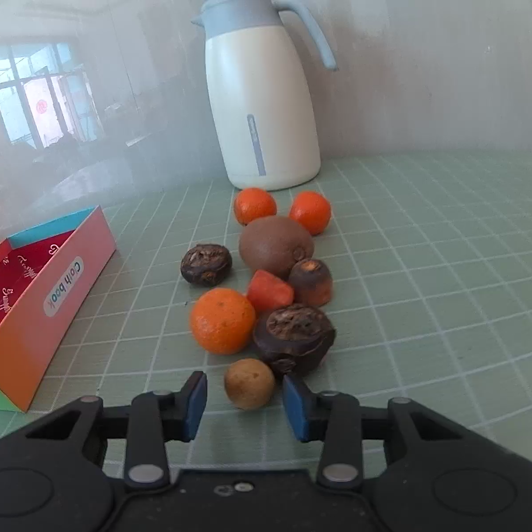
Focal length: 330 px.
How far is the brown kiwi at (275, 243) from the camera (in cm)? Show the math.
Actual size: about 4.8 cm
Edge pixels: (248, 267), (299, 223)
Size in pixels = sqrt((299 - 248)^2 + (267 - 223)^2) = 67 px
Distance = focal length * actual size / size in pixels = 330 * 4.8 / 67 = 23.6 cm
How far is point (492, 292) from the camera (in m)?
0.186
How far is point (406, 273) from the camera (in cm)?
22.5
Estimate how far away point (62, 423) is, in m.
0.076
